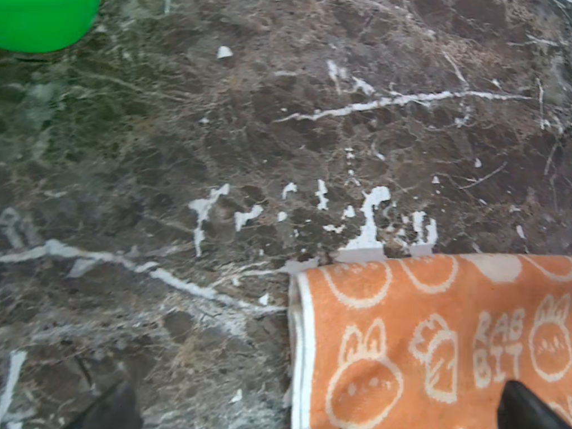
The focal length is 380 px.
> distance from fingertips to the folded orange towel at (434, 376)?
Approx. 188 mm.
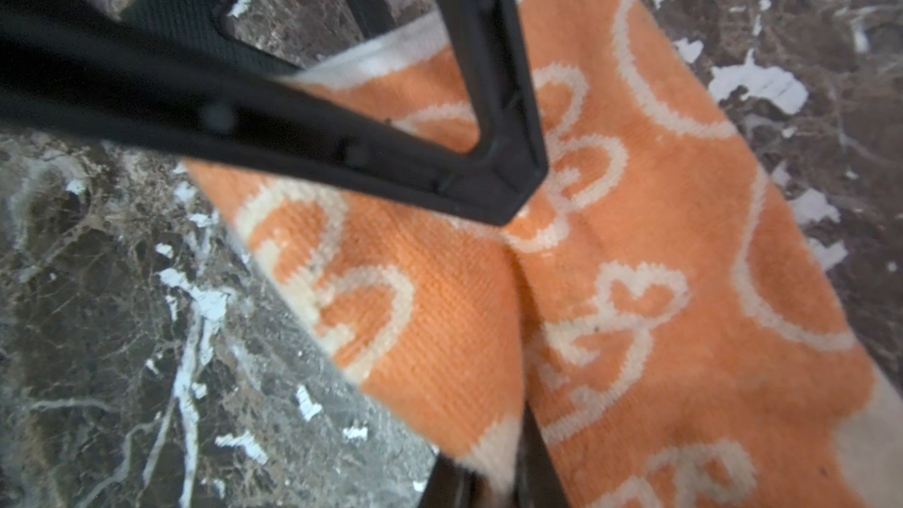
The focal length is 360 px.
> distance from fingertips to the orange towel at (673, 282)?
Approx. 61 mm.
